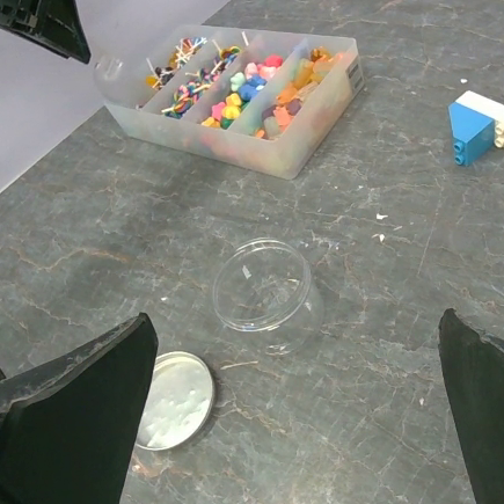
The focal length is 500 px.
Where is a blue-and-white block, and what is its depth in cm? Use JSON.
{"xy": [472, 126], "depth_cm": 46.5}
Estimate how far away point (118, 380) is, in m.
0.119
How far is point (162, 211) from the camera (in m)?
0.574
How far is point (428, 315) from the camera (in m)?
0.407
